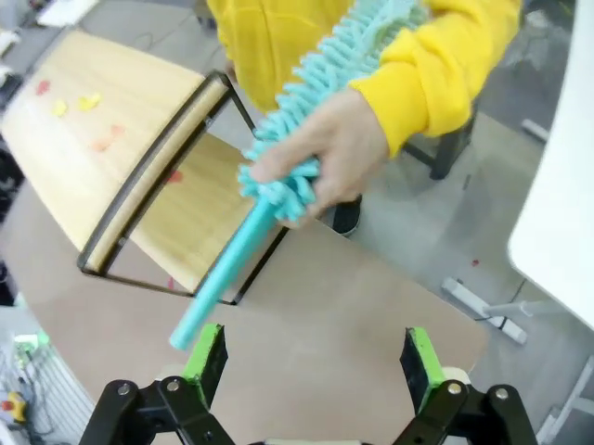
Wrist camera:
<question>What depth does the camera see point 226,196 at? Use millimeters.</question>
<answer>474</answer>
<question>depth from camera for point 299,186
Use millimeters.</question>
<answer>238</answer>
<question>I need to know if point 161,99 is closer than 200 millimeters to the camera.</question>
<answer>No.</answer>
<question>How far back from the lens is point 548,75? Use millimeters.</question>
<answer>1284</answer>
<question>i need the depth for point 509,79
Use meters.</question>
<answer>1.373</answer>
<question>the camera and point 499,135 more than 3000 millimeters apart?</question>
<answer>No.</answer>
